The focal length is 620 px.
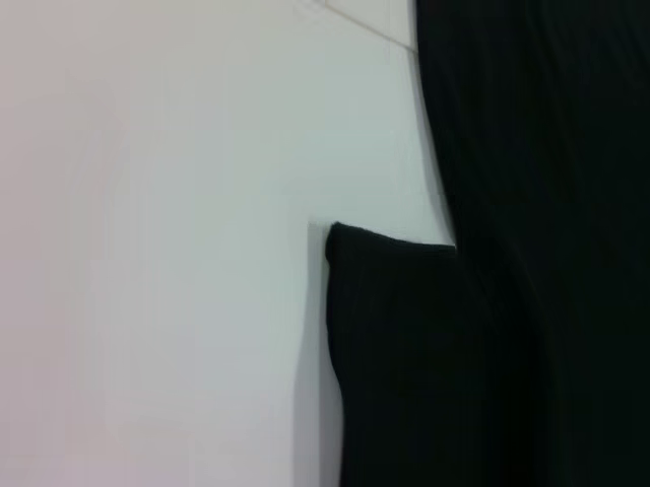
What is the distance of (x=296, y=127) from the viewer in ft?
0.934

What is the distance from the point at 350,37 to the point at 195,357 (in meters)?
0.216

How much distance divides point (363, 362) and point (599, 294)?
166mm

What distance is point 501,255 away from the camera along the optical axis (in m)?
0.305

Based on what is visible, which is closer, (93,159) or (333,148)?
(93,159)

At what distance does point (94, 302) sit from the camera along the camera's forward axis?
0.643 ft

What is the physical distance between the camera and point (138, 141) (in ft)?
0.773

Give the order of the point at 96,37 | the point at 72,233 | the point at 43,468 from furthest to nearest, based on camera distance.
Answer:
the point at 96,37 > the point at 72,233 > the point at 43,468

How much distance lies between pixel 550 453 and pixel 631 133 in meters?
0.296

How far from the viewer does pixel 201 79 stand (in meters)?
0.269

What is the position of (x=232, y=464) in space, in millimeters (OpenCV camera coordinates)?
(-27, 67, 193)

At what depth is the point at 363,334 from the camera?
0.243m

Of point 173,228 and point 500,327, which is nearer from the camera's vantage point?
point 173,228

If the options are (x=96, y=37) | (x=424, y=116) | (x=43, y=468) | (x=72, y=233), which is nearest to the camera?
(x=43, y=468)

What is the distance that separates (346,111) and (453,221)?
0.077m

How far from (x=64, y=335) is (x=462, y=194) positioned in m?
0.210

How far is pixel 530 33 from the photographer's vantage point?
1.492ft

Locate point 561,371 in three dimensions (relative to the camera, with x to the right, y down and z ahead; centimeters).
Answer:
(11.1, 5.7, 28.5)

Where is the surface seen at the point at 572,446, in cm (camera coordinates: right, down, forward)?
(10.8, 8.5, 26.5)

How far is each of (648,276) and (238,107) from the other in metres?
0.261

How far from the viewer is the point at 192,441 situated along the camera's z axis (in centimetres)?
19.0

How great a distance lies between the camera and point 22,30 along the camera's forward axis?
9.18 inches

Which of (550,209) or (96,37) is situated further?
(550,209)
